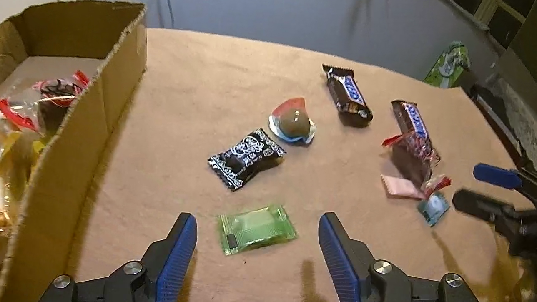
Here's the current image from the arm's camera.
Edge to edge, how wide is the small green translucent sachet at pixel x=257, y=233? Answer in a sentence.
=> The width of the small green translucent sachet at pixel x=257, y=233 is 0.9 in.
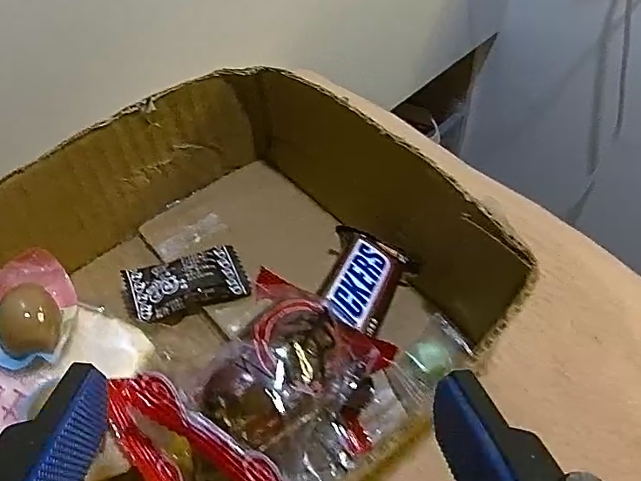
Edge to edge, how wide is the black sachet at pixel x=185, y=284? Answer in a sentence.
=> The width of the black sachet at pixel x=185, y=284 is 1.0 in.
